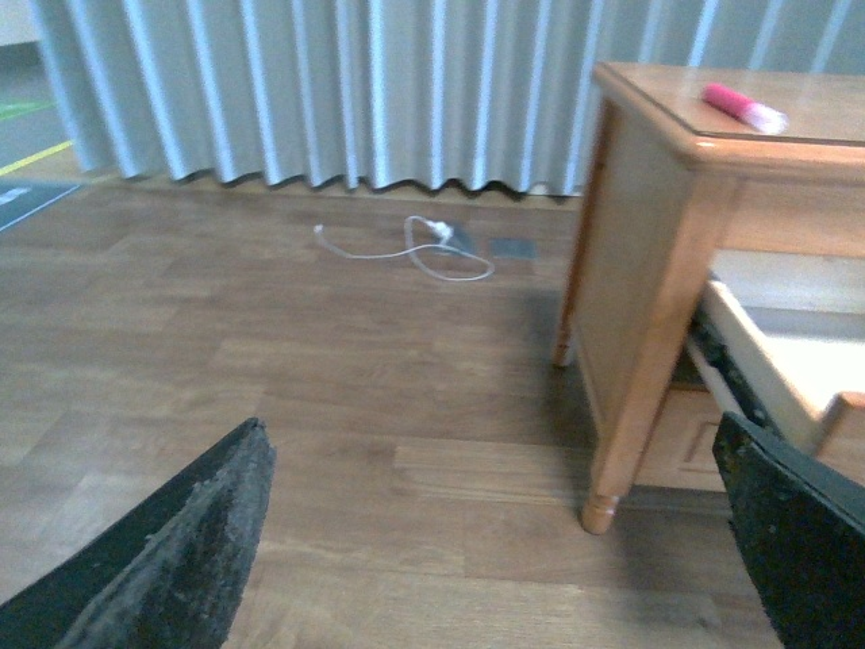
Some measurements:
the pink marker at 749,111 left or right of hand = Right
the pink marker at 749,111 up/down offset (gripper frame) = Up by 7 mm
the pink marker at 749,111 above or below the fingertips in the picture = Above
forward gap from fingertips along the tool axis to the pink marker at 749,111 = 370 mm
